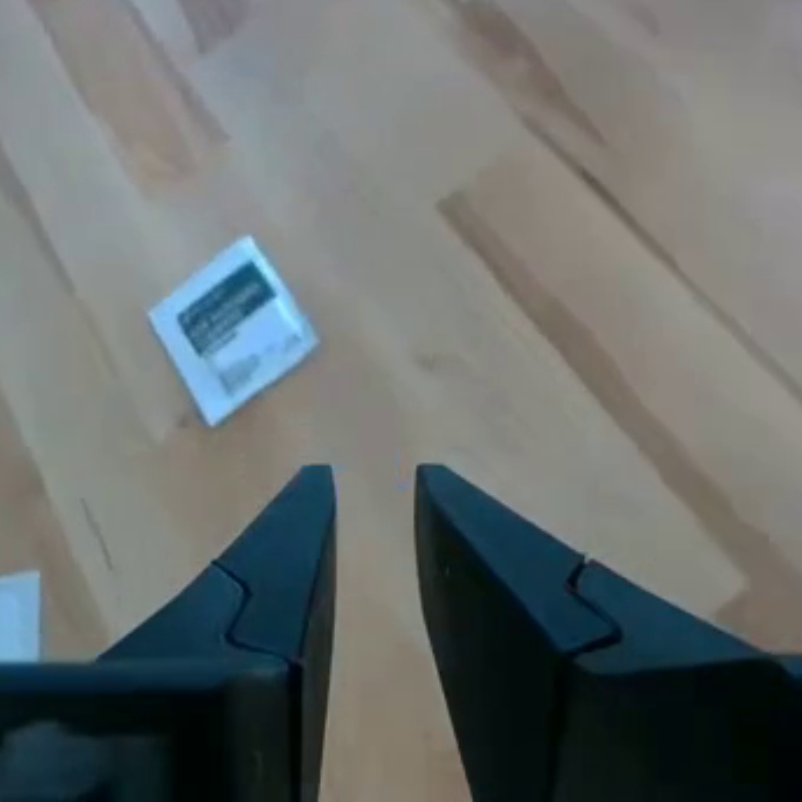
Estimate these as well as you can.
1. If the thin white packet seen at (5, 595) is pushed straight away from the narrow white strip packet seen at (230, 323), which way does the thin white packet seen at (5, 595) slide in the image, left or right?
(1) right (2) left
(2)
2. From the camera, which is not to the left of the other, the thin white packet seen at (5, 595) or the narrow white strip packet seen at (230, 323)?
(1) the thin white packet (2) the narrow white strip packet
(2)
